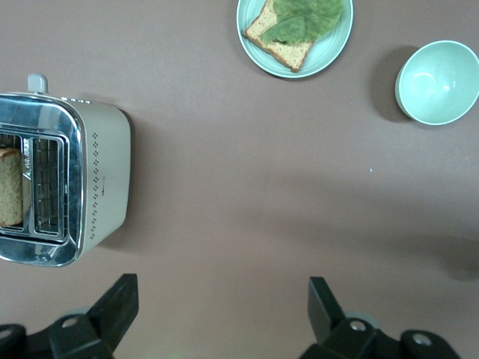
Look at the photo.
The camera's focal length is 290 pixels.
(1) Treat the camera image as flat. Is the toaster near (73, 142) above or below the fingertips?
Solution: Above
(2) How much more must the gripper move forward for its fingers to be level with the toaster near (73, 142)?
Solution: 9.4 inches
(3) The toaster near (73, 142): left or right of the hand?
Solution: Left
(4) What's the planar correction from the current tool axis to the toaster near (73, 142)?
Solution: 8.7 inches left / 3.8 inches up
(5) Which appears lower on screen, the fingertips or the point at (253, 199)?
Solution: The fingertips
